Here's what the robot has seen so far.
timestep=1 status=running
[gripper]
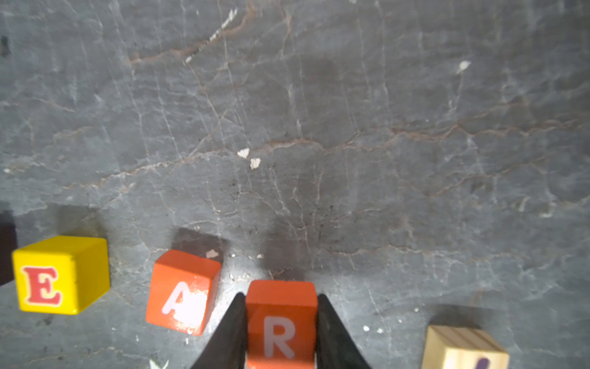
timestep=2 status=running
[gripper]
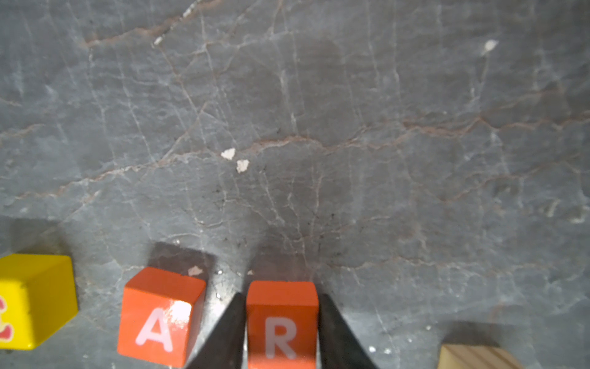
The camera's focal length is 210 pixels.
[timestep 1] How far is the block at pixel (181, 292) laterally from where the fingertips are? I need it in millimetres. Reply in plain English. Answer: The sideways correction needed to align the end effector with the block at pixel (181, 292) is 50 mm left.
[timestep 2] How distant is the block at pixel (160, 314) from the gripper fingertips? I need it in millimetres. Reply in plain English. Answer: From the end effector fingertips to the block at pixel (160, 314) it is 52 mm.
